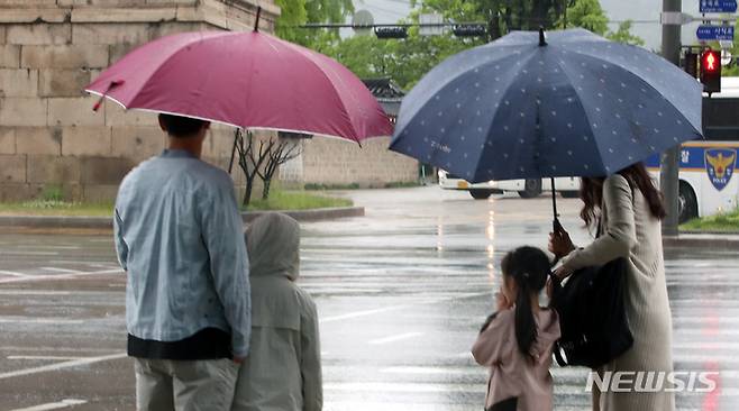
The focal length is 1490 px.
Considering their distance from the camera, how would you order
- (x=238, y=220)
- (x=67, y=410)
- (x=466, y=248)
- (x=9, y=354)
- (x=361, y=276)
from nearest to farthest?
(x=238, y=220)
(x=67, y=410)
(x=9, y=354)
(x=361, y=276)
(x=466, y=248)

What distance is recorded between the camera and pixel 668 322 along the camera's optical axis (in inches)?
234

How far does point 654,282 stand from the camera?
19.3 ft

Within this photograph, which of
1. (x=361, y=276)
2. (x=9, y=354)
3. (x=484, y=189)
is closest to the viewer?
(x=9, y=354)

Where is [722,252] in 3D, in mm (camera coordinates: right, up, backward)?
(5822, -768, -24484)

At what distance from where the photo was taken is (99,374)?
10555mm

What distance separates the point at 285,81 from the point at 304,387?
1155mm

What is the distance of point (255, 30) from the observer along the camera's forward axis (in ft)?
18.8

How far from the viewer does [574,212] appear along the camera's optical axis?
125 feet

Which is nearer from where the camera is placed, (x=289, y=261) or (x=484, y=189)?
(x=289, y=261)

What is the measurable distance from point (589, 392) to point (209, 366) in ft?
17.1

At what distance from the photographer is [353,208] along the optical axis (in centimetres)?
3581

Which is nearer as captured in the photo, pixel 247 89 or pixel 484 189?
pixel 247 89

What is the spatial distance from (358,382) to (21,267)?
9.93m

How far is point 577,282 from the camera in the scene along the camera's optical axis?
5824 millimetres

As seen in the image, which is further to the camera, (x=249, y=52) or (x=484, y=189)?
(x=484, y=189)

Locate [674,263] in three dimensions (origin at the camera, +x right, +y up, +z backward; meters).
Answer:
(4.42, -0.84, -21.52)

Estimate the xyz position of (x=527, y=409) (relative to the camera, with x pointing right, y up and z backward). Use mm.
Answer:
(584, -754, -5496)

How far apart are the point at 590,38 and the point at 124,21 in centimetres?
2596

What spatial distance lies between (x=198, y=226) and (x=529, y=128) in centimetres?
138

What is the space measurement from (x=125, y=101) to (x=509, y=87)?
147cm

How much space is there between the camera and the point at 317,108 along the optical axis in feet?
18.6

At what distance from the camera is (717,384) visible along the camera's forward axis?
410 inches
